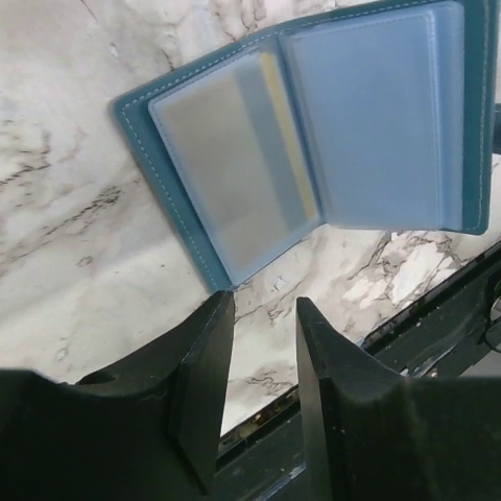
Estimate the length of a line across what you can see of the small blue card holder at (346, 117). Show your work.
Real span ≈ 13.3 cm
Opposite edges: (148, 179), (493, 103)
Apparent span = √((493 - 148)² + (179 - 103)²) = 353 px
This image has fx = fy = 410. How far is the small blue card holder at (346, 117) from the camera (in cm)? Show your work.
Depth = focal length × real span / apparent span = 410 × 13.3 / 353 = 15.4 cm
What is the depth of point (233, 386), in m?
0.246
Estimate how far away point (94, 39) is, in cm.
13.8
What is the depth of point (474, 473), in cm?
3.0
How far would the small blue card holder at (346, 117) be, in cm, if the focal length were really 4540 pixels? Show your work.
Depth = focal length × real span / apparent span = 4540 × 13.3 / 353 = 171.1 cm
